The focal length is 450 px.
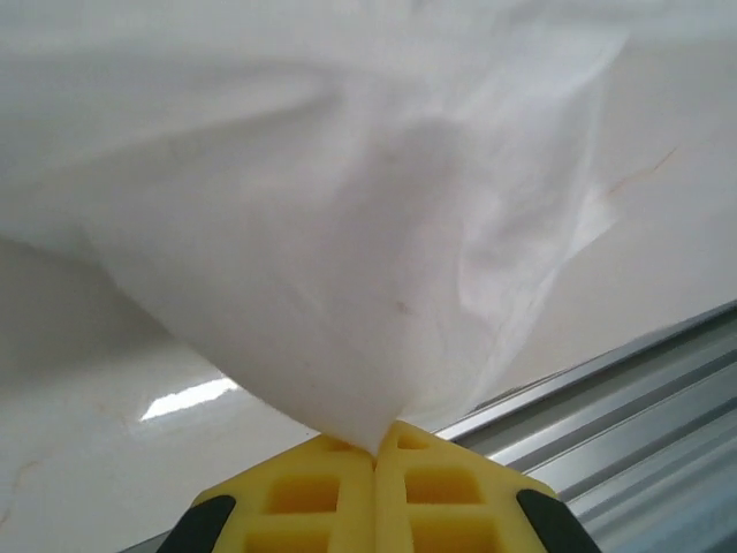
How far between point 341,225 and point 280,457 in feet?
0.309

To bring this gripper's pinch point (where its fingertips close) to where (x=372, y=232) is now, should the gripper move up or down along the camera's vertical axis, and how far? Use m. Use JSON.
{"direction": "up", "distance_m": 0.050}

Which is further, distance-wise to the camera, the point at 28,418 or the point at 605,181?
the point at 605,181

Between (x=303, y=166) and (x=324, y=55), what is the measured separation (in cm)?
3.5

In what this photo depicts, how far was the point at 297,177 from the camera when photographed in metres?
0.151

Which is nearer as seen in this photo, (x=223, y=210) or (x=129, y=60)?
(x=129, y=60)

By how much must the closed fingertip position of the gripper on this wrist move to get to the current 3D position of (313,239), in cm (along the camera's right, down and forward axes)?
(-2.0, -4.7, 6.1)

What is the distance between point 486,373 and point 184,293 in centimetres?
12.0

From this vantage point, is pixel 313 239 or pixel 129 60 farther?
pixel 313 239

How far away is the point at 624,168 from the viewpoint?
0.628 ft

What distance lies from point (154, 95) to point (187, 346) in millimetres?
76

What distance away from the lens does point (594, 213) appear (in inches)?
7.50

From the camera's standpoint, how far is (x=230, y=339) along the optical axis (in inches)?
5.99

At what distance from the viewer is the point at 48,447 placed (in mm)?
137

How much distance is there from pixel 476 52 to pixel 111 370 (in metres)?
0.161

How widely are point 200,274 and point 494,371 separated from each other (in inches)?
4.74

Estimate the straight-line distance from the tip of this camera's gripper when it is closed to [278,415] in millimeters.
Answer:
76

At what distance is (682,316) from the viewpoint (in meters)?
0.220

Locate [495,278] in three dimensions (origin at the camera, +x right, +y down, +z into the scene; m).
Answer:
(0.051, 0.001, 0.182)

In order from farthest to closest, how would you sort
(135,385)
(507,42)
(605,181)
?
(605,181)
(507,42)
(135,385)

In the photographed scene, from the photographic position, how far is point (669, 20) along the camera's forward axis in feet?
0.608

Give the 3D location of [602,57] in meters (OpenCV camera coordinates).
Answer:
(0.092, -0.087, 0.177)

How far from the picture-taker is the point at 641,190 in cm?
19.7

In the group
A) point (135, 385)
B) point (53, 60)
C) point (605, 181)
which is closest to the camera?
point (53, 60)

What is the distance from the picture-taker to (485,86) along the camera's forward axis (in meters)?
0.161

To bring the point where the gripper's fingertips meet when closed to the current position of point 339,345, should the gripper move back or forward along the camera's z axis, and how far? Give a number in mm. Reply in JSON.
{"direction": "forward", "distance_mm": 65}

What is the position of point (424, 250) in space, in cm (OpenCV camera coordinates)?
(2.0, -0.9, 16.7)
